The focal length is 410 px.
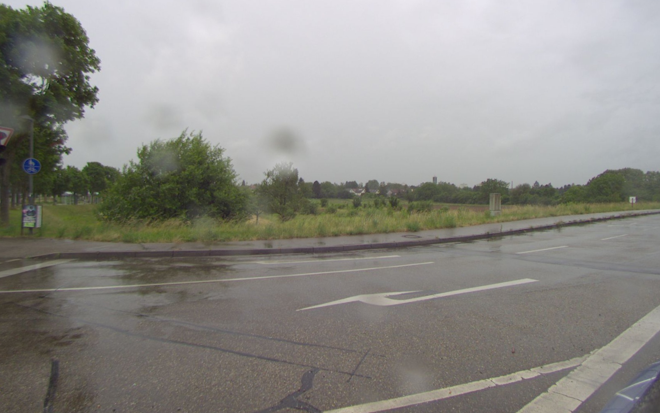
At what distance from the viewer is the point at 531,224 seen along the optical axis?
19.3 meters

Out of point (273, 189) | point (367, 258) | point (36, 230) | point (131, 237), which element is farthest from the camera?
point (273, 189)

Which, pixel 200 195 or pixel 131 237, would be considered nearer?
pixel 131 237

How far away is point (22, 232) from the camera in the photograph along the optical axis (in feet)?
50.3

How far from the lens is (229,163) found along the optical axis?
24306 millimetres

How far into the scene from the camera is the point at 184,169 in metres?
21.0

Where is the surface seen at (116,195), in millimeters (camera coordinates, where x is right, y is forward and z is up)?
(-11964, 22139, 599)

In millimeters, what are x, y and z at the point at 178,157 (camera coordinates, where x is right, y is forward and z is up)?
(-8250, 21638, 2555)

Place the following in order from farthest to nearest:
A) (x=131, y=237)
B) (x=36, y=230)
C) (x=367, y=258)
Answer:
1. (x=36, y=230)
2. (x=131, y=237)
3. (x=367, y=258)

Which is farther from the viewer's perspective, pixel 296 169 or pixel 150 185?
pixel 296 169

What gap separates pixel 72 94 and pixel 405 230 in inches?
653

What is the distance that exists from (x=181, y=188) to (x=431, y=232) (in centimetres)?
1325

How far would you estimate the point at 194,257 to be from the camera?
430 inches

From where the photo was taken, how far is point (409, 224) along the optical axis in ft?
55.1

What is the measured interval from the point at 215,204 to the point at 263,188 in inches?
1067

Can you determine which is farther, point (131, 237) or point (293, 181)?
point (293, 181)

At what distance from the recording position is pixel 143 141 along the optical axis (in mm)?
23693

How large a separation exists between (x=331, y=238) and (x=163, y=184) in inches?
402

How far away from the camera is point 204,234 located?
13.7m

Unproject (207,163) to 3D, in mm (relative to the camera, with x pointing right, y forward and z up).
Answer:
(-6889, 22462, 2299)

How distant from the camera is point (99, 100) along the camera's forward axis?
18.7 meters

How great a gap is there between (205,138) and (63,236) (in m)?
9.10

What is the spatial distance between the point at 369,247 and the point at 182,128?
51.4 feet
